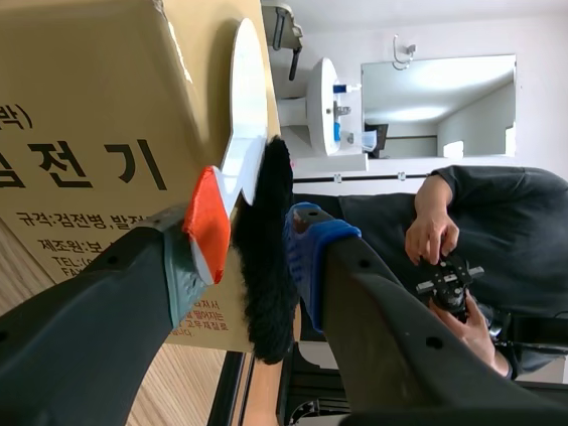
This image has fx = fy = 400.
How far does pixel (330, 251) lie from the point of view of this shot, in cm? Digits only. 9.7
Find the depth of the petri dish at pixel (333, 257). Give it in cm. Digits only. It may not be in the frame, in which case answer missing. missing
